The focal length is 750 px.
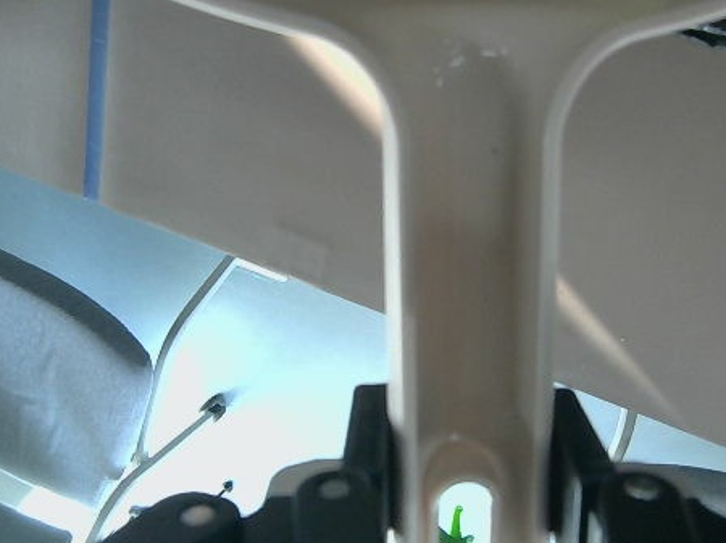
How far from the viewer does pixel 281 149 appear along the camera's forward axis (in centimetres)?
39.7

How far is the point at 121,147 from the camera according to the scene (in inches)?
16.70

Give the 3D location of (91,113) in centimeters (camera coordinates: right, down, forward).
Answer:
(-14.9, -8.7, 42.2)

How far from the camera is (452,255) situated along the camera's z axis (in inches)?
4.85

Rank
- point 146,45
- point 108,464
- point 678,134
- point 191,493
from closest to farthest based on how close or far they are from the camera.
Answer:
point 191,493 → point 678,134 → point 146,45 → point 108,464

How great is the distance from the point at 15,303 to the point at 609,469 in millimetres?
865

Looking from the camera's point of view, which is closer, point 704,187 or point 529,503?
point 529,503

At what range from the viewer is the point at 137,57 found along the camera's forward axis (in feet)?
1.315

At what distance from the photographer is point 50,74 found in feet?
1.378

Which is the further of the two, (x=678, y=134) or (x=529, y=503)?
(x=678, y=134)

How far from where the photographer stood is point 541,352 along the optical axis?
0.126 metres

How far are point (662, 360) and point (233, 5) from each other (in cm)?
32.3

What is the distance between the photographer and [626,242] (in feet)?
1.176

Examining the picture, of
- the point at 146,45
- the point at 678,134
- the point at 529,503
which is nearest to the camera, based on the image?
the point at 529,503

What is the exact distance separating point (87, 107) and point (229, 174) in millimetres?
88

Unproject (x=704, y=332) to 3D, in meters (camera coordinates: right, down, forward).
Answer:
(0.170, 0.031, 0.364)

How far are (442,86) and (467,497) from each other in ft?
0.239

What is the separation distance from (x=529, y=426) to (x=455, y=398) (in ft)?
0.046

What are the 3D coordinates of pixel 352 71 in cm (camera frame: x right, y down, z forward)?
(-0.5, -9.9, 37.0)

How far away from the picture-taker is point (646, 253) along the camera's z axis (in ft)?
1.174

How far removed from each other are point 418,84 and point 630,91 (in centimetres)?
24.6

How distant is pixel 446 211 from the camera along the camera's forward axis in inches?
4.81

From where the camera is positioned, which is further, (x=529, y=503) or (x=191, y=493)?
(x=529, y=503)
